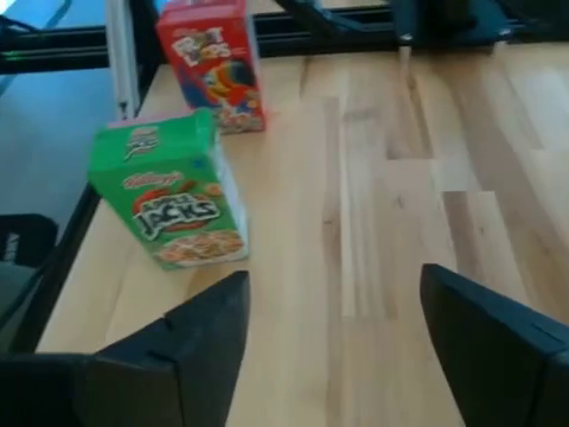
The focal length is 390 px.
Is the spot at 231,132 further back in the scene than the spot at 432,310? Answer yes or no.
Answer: Yes.
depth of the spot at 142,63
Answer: 47.8 cm.
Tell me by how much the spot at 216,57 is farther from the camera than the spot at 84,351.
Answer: 4.8 cm.
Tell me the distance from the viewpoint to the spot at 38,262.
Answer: 35.0 cm.
